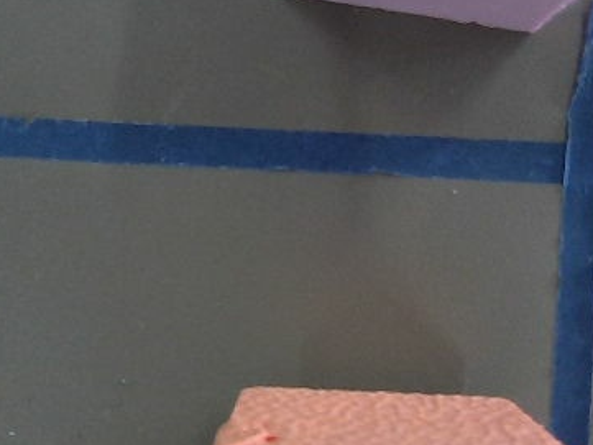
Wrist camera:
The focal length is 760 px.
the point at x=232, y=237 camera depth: 16.8 centimeters.
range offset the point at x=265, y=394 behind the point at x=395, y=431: 2.8 centimeters.
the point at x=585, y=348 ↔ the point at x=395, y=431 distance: 6.9 centimeters.
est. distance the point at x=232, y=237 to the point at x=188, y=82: 3.5 centimeters.
